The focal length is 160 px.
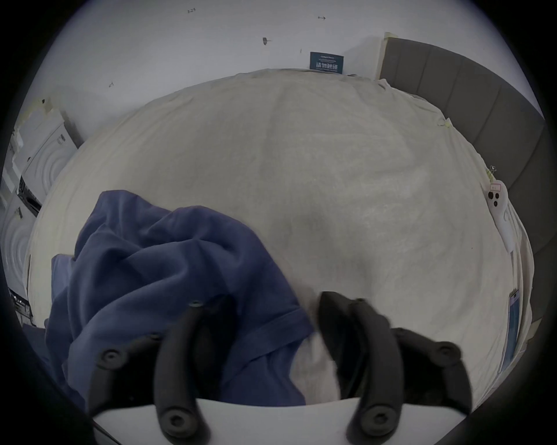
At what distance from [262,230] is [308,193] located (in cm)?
5.5

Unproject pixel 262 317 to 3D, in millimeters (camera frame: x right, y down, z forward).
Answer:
(-11, 65, 101)

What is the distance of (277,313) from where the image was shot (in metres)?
0.102

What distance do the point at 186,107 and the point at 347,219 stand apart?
433 mm

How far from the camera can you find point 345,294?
0.351 feet

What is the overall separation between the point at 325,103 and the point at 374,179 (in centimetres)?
20.2

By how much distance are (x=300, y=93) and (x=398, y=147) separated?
0.240m

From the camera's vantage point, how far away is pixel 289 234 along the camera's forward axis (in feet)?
0.429

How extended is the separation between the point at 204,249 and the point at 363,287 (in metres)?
0.124

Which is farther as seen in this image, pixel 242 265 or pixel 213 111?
pixel 213 111

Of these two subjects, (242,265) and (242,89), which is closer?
(242,265)

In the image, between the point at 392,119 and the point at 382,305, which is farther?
the point at 392,119

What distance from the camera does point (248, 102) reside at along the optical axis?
26.5 centimetres

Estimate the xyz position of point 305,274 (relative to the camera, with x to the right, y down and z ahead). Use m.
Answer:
(0.019, 0.037, 0.116)

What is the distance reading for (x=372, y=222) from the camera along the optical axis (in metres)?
0.133

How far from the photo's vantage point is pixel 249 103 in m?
0.262

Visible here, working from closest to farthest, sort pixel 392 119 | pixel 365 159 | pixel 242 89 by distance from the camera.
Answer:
pixel 365 159 → pixel 392 119 → pixel 242 89

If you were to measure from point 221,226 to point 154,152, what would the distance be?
8.37 inches

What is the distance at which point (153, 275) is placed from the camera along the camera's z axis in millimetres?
107

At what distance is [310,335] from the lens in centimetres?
10.3

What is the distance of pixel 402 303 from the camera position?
98mm

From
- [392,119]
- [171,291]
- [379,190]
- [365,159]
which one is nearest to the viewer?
[171,291]

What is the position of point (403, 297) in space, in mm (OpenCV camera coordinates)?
(102, 61, 100)
